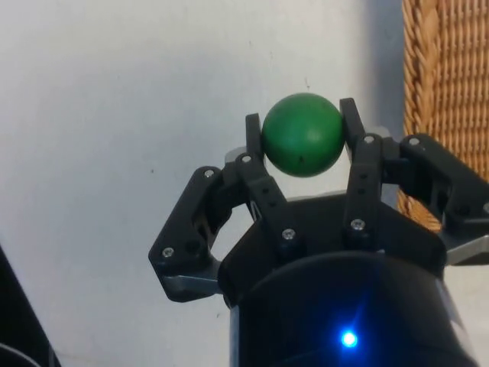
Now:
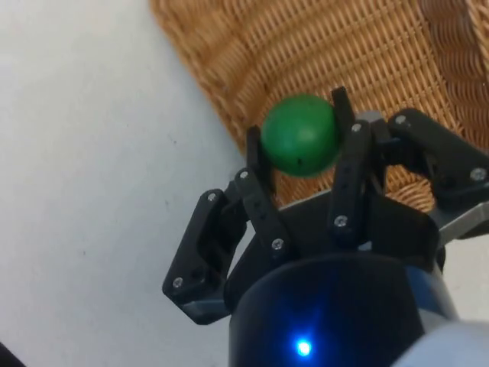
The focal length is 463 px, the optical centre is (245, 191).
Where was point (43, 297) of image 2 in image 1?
[79, 208]
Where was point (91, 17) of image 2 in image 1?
out of view
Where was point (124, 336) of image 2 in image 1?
[146, 269]
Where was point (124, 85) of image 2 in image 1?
[291, 10]
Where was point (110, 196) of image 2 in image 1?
[212, 121]
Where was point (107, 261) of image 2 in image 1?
[171, 188]
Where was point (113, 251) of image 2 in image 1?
[183, 179]
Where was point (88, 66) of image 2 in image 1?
out of view
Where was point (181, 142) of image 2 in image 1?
[315, 88]
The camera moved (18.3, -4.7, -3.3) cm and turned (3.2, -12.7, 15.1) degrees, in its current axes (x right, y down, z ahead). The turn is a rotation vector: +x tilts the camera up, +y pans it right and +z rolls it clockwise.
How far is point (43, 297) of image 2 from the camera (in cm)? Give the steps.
Match in image 1: (79, 208)
Lens distortion: small
Without the rotation = (79, 208) rotated by (-3.2, 12.7, -15.1) degrees = (199, 260)
Disparity in x = 199 - 43 = 156 px
Pixels from centre = 199 - 245 = -46 px
Depth = (focal length × move right - pixels from centre × move ahead) / disparity = (463 × 18.3 - (-46) × (-3.3)) / 156 = (8472.9 - 151.8) / 156 = 8321.1 / 156 = 53.3 cm
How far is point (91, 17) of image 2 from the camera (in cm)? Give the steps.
Match in image 1: out of view, so can't triangulate
Depth by eye ≈ 36.6 cm
